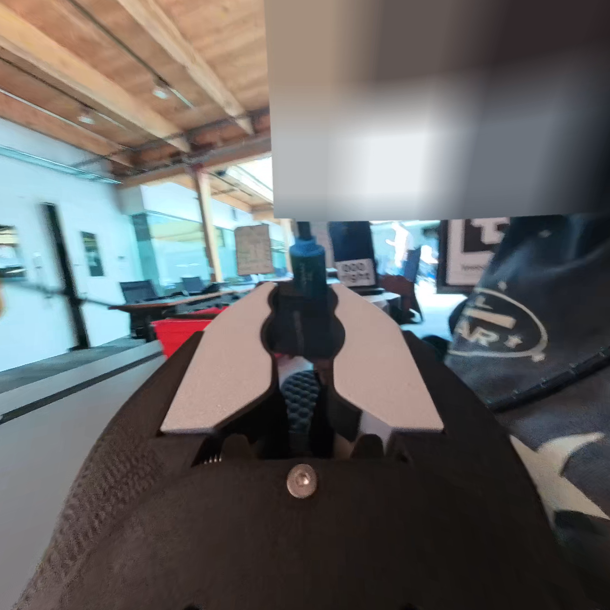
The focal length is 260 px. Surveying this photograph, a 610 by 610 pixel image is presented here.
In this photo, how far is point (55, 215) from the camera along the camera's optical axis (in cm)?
411.0

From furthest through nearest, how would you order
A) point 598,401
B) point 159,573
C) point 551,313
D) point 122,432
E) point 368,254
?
point 368,254, point 551,313, point 598,401, point 122,432, point 159,573

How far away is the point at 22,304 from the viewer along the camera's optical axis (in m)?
3.664

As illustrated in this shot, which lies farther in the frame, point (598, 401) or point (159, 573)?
point (598, 401)

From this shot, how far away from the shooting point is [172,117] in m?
3.934

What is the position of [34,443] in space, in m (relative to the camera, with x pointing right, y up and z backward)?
(-0.344, -0.177, -0.326)

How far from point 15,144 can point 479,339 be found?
5.938m

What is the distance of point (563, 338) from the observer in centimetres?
14.5

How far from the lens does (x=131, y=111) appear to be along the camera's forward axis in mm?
3398

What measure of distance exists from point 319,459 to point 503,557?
32mm

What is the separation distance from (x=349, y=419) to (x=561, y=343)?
0.498 ft

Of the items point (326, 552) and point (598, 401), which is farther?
point (598, 401)

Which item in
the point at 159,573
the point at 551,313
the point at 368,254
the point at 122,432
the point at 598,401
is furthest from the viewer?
the point at 368,254

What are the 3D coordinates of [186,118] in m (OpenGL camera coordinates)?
(-1.842, 2.919, -3.995)

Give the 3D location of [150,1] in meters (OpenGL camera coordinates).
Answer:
(-1.371, 2.695, -2.270)

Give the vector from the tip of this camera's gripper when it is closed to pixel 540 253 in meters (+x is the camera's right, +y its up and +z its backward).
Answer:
(0.178, 0.029, -0.049)

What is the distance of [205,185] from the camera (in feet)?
15.649

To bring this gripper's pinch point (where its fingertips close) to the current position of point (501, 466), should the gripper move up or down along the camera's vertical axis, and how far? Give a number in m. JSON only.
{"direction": "down", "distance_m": 0.044}

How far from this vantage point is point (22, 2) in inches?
87.65

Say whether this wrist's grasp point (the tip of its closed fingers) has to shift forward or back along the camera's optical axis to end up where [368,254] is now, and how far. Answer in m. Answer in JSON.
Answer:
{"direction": "forward", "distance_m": 0.122}

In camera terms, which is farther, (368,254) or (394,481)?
(368,254)

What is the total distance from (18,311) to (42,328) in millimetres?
361

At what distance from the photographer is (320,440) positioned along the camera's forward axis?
24.2 cm

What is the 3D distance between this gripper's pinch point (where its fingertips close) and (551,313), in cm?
15.4

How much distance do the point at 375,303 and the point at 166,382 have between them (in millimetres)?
148

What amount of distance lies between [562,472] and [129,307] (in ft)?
9.469

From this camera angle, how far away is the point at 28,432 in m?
0.355
